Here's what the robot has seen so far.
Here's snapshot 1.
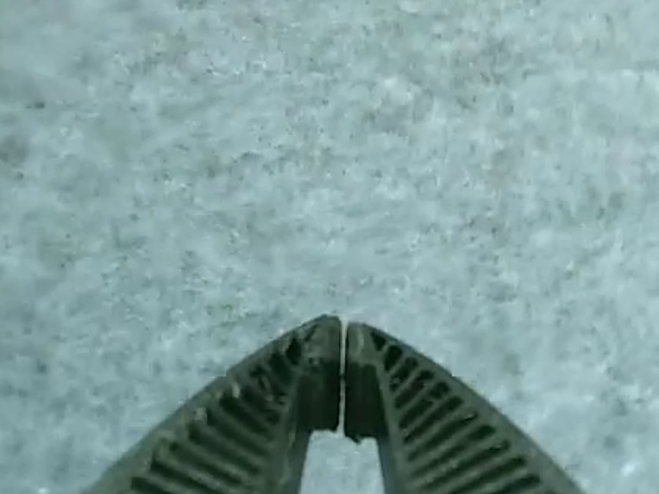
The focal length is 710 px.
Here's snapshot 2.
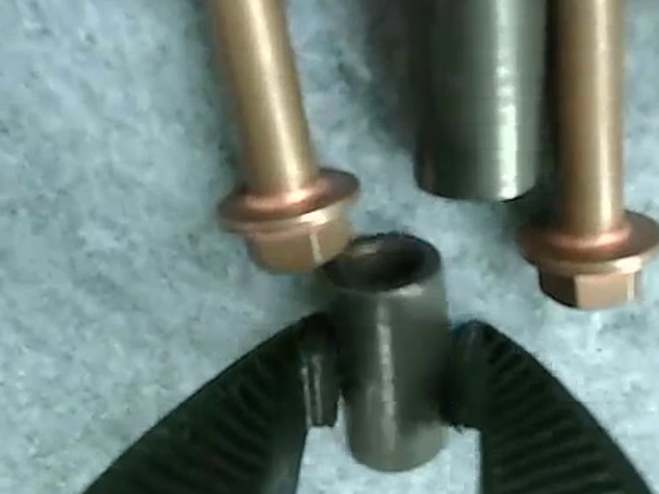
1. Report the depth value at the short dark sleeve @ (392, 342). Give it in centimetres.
That's 10.1 centimeters.
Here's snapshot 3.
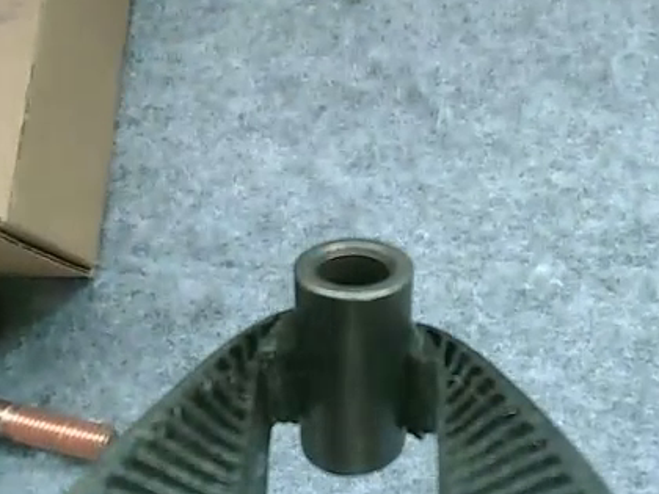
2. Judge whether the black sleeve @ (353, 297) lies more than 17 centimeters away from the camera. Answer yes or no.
no
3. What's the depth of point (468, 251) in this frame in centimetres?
It's 20.4 centimeters away.
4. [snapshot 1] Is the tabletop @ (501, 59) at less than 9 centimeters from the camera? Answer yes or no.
no
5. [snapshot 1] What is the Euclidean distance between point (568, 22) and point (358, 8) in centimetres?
roughly 5.9 centimeters
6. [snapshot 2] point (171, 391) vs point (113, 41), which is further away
I'd go with point (171, 391).
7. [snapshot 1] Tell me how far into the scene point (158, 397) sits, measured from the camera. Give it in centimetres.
Point (158, 397) sits about 16.2 centimeters away.
